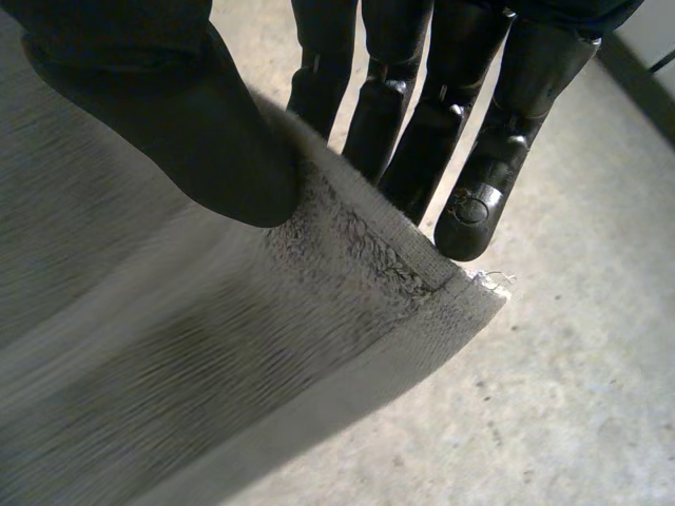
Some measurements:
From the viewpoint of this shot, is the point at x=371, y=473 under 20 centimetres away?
No.
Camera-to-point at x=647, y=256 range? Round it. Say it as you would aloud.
Ninety-three centimetres.
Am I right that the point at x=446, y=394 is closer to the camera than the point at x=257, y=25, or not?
Yes.
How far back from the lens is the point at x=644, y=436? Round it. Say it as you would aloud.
Seventy-four centimetres.
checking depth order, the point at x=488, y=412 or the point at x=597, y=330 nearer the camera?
The point at x=488, y=412.
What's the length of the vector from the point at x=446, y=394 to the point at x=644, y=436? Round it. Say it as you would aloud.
Forty-one centimetres.
